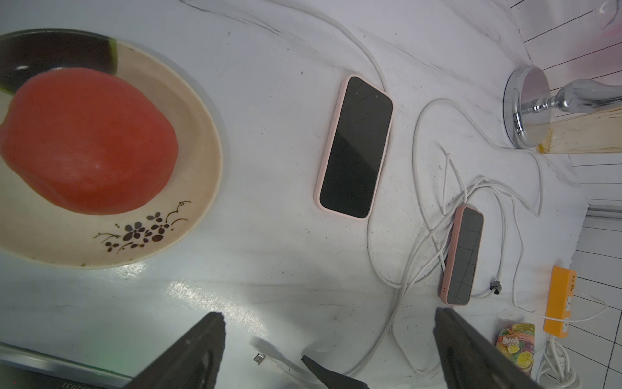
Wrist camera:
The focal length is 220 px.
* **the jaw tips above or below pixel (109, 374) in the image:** above
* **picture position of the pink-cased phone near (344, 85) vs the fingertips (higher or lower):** higher
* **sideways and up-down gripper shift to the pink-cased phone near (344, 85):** right: 28 millimeters, up: 80 millimeters
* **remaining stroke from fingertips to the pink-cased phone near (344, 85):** 202 millimeters
